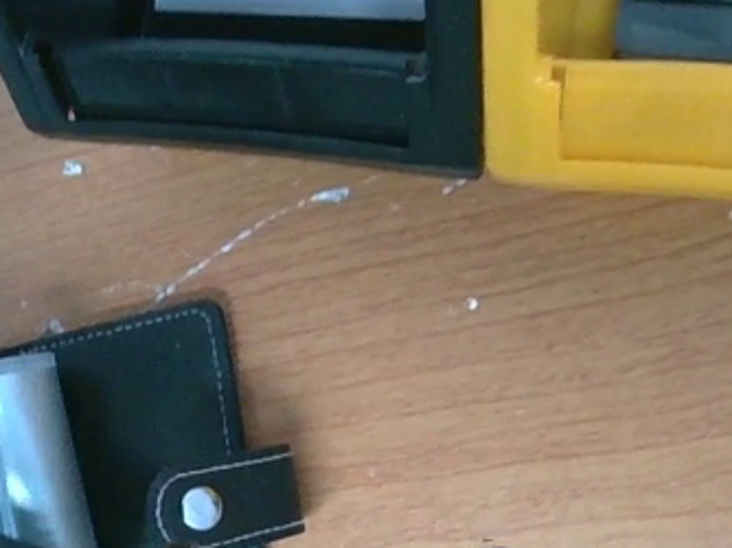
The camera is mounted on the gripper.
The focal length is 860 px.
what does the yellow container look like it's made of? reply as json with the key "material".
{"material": "plastic"}

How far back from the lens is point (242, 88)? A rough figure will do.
about 19 centimeters

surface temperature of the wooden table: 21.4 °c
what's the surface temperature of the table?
21.4 °c

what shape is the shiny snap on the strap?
it's round.

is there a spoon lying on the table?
no, there's no spoon in view.

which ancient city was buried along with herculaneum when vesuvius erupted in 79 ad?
pompeii was buried in that eruption.

